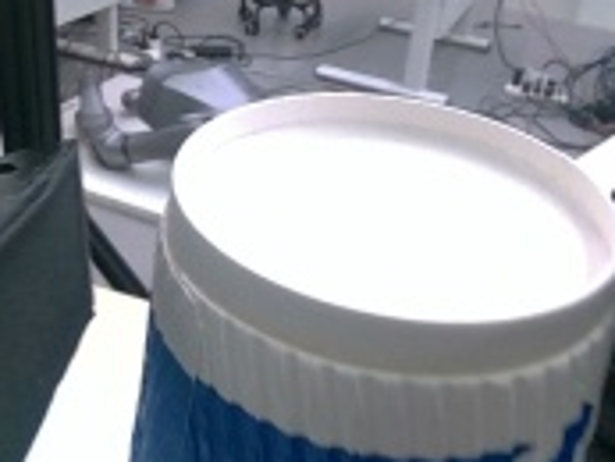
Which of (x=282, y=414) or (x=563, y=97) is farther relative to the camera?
(x=563, y=97)

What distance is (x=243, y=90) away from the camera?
207.4 centimetres

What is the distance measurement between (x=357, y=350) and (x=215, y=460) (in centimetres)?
2.1

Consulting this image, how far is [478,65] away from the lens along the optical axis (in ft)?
10.215

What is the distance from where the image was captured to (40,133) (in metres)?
1.345

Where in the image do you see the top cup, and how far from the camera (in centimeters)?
(378, 342), 7.6 centimeters

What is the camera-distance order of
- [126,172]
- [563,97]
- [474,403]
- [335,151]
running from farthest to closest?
1. [563,97]
2. [126,172]
3. [335,151]
4. [474,403]

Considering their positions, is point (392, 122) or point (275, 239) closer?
point (275, 239)

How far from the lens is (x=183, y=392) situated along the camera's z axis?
0.087 m

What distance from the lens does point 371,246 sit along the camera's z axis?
8.7 cm

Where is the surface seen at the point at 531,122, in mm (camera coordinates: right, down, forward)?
(793, -388, 2732)

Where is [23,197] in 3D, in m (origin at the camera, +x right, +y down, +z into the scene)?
(-0.032, -0.004, 0.085)

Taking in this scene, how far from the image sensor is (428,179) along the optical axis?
0.338 feet

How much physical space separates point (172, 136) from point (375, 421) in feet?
6.370

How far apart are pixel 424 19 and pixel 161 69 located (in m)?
1.025

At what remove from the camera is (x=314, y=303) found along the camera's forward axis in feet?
0.249

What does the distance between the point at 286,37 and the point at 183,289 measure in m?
3.167

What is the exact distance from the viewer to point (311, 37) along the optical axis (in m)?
3.177
